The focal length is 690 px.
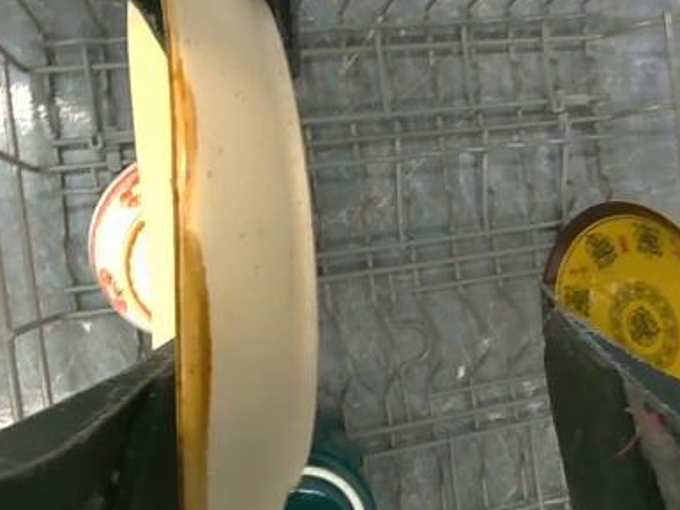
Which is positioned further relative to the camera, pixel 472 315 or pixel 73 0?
pixel 472 315

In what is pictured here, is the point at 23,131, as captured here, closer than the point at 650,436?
No

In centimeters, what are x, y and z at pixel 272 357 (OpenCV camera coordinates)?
(-1.2, 1.9, 12.9)

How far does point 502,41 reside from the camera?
1.504ft

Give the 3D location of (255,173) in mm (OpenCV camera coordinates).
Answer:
(-15, -15, 125)

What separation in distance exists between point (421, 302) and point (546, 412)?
0.390 feet

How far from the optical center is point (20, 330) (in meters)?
0.333

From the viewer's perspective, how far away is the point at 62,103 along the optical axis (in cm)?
41.1

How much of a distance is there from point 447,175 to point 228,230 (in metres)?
0.355

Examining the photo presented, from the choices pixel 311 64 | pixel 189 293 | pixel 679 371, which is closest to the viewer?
pixel 189 293

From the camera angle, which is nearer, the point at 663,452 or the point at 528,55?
the point at 663,452

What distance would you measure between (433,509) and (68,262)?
0.276 metres

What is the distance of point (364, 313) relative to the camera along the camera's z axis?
446mm

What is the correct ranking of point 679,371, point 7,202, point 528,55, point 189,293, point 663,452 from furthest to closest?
point 528,55
point 7,202
point 679,371
point 189,293
point 663,452

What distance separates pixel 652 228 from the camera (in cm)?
38.0

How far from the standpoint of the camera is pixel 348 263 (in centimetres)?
44.4

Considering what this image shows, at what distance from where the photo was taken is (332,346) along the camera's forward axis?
442mm

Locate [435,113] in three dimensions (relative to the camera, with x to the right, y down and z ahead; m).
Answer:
(0.064, -0.094, 0.454)

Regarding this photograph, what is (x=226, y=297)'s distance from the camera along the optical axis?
0.380ft

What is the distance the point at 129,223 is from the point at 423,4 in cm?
24.2

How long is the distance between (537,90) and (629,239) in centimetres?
13.0

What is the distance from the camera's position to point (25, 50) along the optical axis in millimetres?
407

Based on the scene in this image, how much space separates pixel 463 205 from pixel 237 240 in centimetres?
35.6
